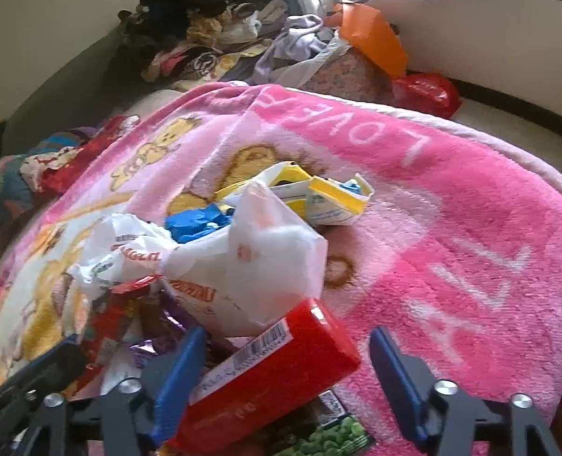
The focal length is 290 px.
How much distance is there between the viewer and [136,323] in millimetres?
134

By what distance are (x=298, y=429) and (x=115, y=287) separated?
110mm

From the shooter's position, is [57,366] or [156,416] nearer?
[156,416]

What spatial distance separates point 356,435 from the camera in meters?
0.096

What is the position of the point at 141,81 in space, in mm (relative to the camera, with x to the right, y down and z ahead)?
(-951, -1028, 1604)

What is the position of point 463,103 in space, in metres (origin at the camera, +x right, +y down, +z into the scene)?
(0.888, -0.645, 1.101)

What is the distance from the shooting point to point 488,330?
0.358 feet

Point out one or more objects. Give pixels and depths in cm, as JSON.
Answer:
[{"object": "green pea packet", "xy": [323, 450], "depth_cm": 9.1}, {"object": "pink blanket", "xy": [476, 255], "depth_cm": 13.9}, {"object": "orange bag", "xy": [376, 39], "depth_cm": 104.5}, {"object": "crumpled white plastic bag", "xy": [253, 259], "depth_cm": 11.0}, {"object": "blue wrapper", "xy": [193, 225], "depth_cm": 19.3}, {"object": "red carton", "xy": [271, 375], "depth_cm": 9.2}]

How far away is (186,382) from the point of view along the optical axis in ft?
0.287

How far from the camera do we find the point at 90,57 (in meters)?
1.384

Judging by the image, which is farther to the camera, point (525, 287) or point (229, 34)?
point (229, 34)

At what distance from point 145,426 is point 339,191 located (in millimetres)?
153

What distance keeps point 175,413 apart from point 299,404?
47mm

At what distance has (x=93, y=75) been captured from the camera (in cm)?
142.7

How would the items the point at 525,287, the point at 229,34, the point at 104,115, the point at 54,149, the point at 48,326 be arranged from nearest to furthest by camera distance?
the point at 525,287, the point at 48,326, the point at 54,149, the point at 229,34, the point at 104,115

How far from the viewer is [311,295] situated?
0.389 ft

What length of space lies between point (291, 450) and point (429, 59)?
161.1cm

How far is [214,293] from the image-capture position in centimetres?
11.5
